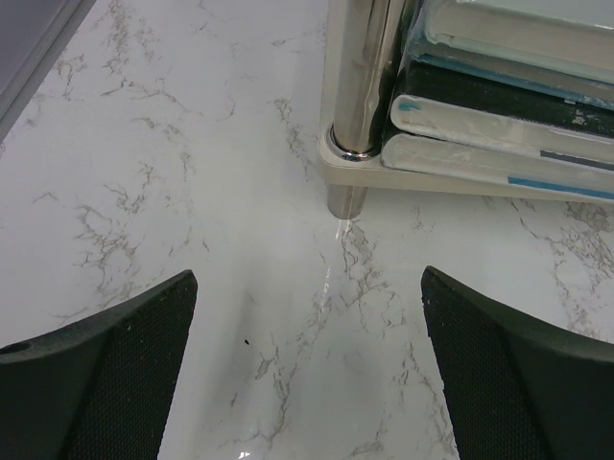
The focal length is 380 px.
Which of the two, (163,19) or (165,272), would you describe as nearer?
(165,272)

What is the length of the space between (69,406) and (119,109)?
26.7 centimetres

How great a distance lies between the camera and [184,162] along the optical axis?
26.4 cm

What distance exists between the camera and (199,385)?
19.7cm

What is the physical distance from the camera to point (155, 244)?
0.23 meters

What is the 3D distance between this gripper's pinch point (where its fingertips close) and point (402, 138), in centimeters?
7.5

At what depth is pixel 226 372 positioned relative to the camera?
20.0cm

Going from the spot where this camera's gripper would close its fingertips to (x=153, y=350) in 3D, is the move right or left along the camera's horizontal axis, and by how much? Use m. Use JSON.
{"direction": "left", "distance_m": 0.045}

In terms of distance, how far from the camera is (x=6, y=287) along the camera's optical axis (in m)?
0.22

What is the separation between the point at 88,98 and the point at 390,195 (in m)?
0.24

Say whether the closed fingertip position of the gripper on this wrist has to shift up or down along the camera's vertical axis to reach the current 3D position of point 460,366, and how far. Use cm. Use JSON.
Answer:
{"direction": "down", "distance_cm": 2.2}

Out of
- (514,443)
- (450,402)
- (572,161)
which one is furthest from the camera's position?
(572,161)

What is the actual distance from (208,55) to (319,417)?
28.8cm

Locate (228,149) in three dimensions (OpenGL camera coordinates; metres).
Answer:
(-0.060, 0.059, -0.270)

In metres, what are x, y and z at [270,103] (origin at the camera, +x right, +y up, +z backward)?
(-0.033, 0.099, -0.291)

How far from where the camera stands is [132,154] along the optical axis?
0.27 m

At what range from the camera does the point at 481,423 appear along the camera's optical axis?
0.325 feet

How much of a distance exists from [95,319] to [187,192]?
166mm

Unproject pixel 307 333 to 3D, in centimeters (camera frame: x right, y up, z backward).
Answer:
(-0.3, -5.8, -21.1)

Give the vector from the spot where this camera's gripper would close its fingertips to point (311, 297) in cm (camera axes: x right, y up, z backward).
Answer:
(0.1, -2.0, -7.2)

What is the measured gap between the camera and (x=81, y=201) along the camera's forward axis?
24.7 cm

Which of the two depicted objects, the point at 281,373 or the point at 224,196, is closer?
the point at 281,373

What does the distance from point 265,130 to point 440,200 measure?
136mm

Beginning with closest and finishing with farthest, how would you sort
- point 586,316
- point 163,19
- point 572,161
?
point 572,161 → point 586,316 → point 163,19

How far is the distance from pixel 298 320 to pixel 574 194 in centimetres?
15.7

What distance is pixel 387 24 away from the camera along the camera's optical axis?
0.13m

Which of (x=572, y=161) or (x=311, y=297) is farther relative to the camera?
(x=311, y=297)
